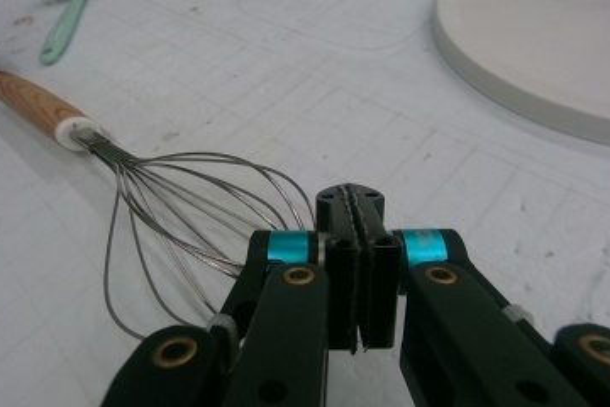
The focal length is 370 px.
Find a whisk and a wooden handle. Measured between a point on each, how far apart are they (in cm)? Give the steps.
Whisk: at (170, 206), depth ≈ 16.1 cm
Wooden handle: at (24, 97), depth ≈ 20.2 cm
Difference in the image plane ≈ 11.4 cm
Depth difference = 20.2 - 16.1 = 4.1 cm
Straight-line distance = √(difference in the image plane² + depth difference²) = √(11.4² + 4.1²) = 12.1 cm
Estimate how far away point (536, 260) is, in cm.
12.5
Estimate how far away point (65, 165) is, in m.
0.186
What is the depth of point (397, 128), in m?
0.172
